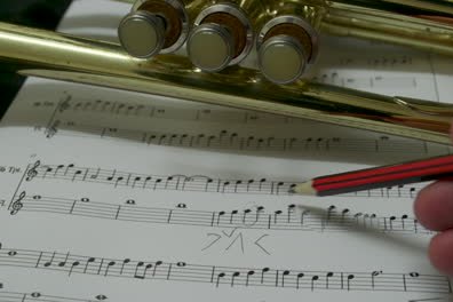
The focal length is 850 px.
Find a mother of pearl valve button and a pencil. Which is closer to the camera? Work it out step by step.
Mother of pearl valve button: pixel (211, 47), depth ≈ 30.4 cm
Pencil: pixel (394, 175), depth ≈ 27.0 cm
Comparison: 27.0 < 30.4
Answer: pencil
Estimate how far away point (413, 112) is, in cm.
32.2
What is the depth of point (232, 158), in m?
0.344
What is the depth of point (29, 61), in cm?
34.0
